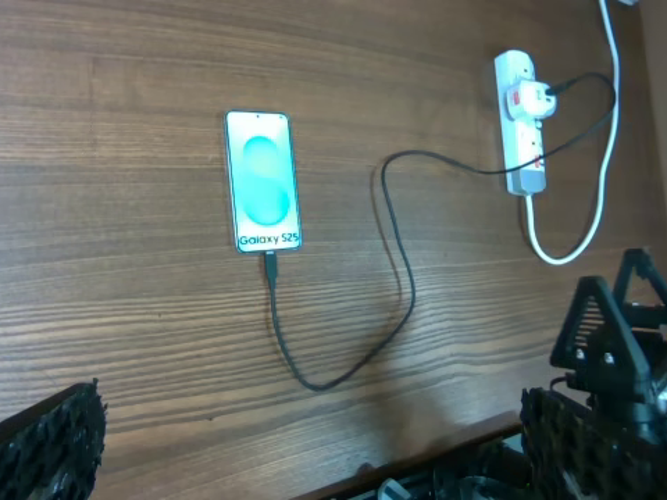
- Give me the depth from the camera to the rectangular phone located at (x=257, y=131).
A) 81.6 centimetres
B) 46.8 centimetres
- B
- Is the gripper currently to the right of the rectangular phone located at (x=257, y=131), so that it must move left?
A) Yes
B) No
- A
